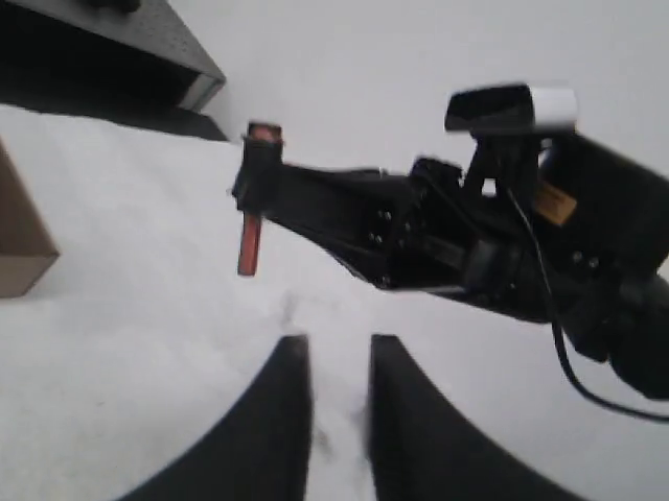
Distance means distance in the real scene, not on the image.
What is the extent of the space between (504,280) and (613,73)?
500mm

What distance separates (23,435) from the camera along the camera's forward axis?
1.008ft

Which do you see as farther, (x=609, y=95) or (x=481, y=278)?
(x=609, y=95)

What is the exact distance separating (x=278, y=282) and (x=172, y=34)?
1.353 ft

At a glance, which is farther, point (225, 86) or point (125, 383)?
point (225, 86)

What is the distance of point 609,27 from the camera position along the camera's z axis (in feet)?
2.044

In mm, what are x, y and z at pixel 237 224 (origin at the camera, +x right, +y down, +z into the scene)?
(-124, -4, 658)

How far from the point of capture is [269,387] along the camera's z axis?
9.1 cm

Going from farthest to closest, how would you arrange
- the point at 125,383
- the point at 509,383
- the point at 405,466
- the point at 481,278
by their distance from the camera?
1. the point at 509,383
2. the point at 125,383
3. the point at 481,278
4. the point at 405,466

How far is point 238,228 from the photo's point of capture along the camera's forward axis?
2.154 feet

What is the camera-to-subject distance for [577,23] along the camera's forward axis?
0.635 metres

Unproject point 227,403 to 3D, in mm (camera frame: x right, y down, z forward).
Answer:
(-95, 154, 456)

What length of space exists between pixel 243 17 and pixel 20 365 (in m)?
0.616

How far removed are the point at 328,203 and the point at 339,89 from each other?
20.26 inches

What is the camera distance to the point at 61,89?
1.915 feet

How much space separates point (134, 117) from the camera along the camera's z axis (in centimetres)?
65.9

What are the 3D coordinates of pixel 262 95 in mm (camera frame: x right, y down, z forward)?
(-111, -205, 796)

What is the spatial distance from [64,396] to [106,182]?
24.2cm

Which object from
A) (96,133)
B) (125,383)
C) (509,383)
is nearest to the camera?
(125,383)

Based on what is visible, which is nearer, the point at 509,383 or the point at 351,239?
the point at 351,239

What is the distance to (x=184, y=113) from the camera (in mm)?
782

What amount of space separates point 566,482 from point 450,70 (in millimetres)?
591

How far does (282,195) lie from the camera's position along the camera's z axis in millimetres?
273
